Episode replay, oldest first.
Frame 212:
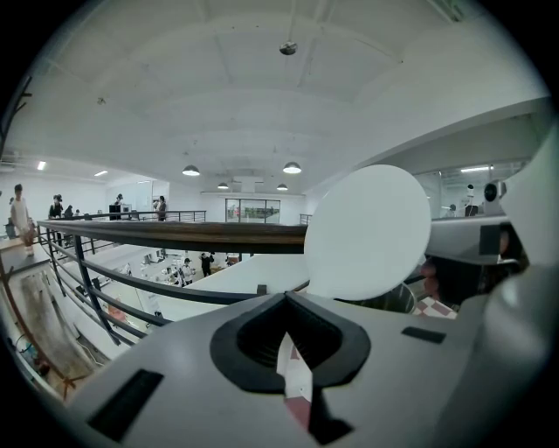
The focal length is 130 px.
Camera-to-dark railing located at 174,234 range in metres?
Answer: Roughly 0.30 m from the viewpoint.
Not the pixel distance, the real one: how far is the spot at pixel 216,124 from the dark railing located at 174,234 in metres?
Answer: My estimate is 3.91 m.
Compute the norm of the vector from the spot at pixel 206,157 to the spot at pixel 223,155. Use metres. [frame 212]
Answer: Straight line: 0.67 m.
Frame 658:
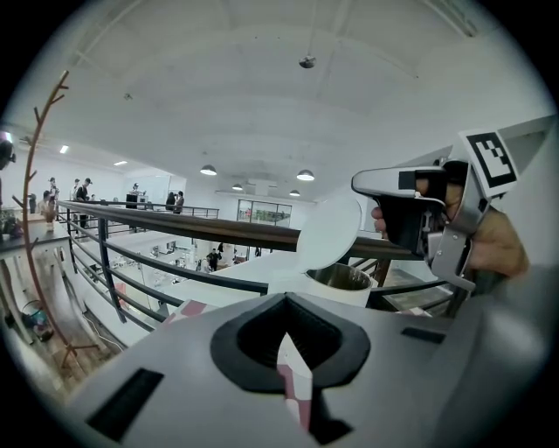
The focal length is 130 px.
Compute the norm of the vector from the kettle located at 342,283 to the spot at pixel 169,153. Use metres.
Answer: That's roughly 5.31 m.
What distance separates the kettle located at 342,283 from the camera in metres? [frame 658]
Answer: Looks like 0.25 m.
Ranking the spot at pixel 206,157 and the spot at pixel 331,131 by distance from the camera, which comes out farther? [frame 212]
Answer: The spot at pixel 206,157 is deeper.
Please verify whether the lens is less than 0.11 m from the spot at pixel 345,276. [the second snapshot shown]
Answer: No.
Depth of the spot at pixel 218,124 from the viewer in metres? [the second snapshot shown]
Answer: Its depth is about 2.86 m.
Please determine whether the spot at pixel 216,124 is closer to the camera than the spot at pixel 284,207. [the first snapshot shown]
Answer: Yes.
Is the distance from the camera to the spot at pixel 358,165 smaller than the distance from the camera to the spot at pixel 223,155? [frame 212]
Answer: Yes.
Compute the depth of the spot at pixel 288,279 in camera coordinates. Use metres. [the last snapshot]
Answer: The camera is 0.18 m from the spot at pixel 288,279.
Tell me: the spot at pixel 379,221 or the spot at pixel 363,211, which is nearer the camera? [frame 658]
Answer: I'd say the spot at pixel 379,221.
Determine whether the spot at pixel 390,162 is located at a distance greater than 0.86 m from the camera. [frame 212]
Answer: Yes.
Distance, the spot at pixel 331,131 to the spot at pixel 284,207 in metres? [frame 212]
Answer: Best guess: 3.89 m.
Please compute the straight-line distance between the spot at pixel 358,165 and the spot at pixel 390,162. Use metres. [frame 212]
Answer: Straight line: 0.67 m.
